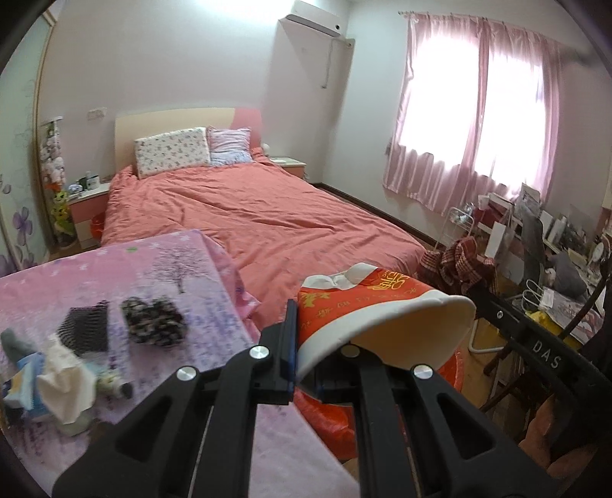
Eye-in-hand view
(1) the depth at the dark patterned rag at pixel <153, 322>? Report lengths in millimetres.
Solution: 205 millimetres.
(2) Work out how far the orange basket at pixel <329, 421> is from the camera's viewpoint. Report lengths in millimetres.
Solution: 192 millimetres.
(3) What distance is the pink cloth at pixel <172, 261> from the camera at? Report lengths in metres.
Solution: 0.357 metres.
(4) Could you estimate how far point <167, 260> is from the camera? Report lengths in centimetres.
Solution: 35.6 centimetres.
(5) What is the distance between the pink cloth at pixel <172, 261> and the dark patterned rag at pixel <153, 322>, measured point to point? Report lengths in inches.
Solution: 6.9 inches.
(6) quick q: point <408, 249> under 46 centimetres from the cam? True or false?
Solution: False.
